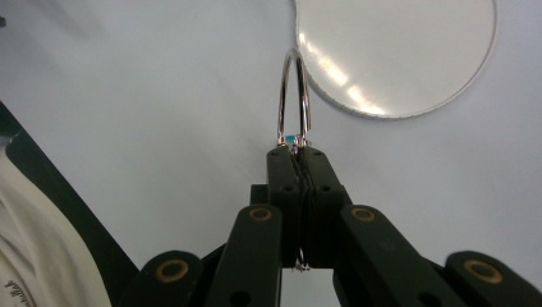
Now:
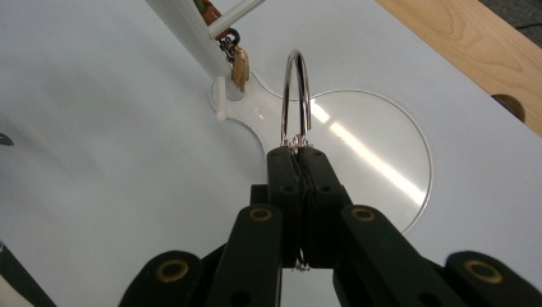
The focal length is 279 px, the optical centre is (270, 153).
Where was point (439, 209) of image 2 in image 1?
[498, 75]
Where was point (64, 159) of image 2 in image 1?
[74, 21]
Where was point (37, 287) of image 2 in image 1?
[46, 156]
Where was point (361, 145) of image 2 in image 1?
out of view
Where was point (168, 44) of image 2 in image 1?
out of view
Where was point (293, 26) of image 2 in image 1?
out of view
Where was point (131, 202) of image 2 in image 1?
[144, 67]
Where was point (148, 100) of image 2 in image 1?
out of view
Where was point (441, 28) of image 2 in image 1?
out of view
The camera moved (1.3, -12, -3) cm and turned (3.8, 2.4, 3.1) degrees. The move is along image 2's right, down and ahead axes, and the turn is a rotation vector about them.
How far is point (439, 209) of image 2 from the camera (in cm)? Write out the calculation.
In image 1: (498, 75)
Lens distortion: small
Corrected for the turn = (498, 75) rotated by (-3.8, -2.4, -3.1) degrees = (472, 86)
Parallax in y = 86 - 209 = -123 px
Pixels from centre = 86 - 153 = -67 px
Depth = (focal length * move down - pixels from centre * move ahead) / parallax = (279 * (-12) - (-67) * (-3)) / (-123) = (-3348 - 201) / (-123) = -3549 / (-123) = 28.9 cm
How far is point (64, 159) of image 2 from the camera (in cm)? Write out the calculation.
In image 1: (74, 21)
Lens distortion: small
Corrected for the turn = (74, 21) rotated by (-3.8, -2.4, -3.1) degrees = (55, 50)
Parallax in y = 50 - 159 = -109 px
Pixels from centre = 50 - 153 = -103 px
Depth = (focal length * move down - pixels from centre * move ahead) / parallax = (279 * (-12) - (-103) * (-3)) / (-109) = (-3348 - 309) / (-109) = -3657 / (-109) = 33.6 cm
